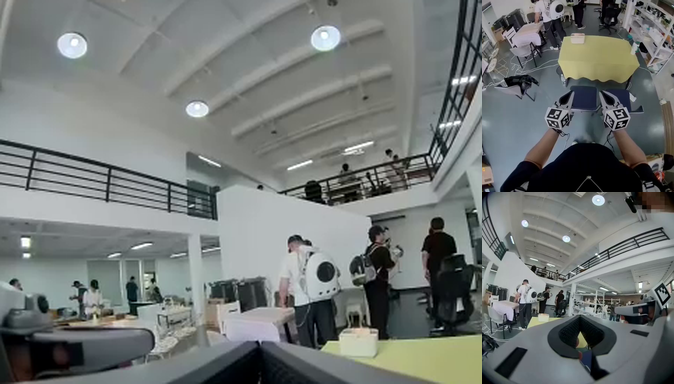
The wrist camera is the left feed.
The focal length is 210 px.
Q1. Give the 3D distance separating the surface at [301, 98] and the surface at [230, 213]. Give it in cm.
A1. 421.5cm.

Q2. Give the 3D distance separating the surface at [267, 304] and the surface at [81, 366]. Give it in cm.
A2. 470.3cm.

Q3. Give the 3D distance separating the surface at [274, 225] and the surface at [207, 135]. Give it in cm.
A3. 389.1cm.

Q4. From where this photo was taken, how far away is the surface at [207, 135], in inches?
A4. 277.0in.

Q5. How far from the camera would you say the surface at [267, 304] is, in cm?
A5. 414.1cm.

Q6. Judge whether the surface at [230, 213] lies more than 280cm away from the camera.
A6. Yes.

